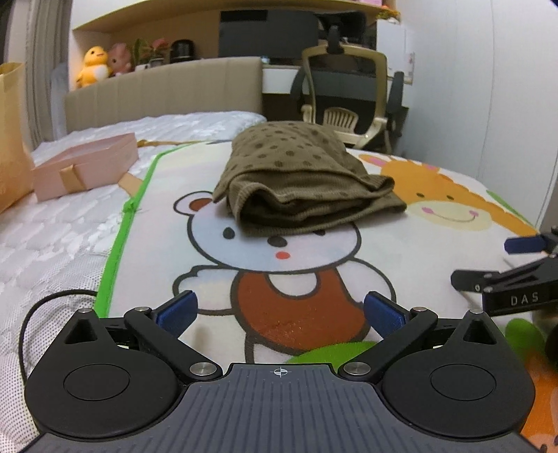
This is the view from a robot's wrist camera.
The surface at (379, 155) or the pink box @ (83, 166): which one is nearer the camera?
the pink box @ (83, 166)
depth from camera for the brown polka-dot garment @ (296, 182)
Use cm.
approximately 28 cm
Depth to the play mat @ (383, 250), please. Use cm.
approximately 25 cm
Okay, how far behind the surface at (162, 356) does the surface at (171, 208) sit? Use cm.
approximately 23 cm
Depth estimate for the surface at (165, 146), please. Use cm.
approximately 61 cm
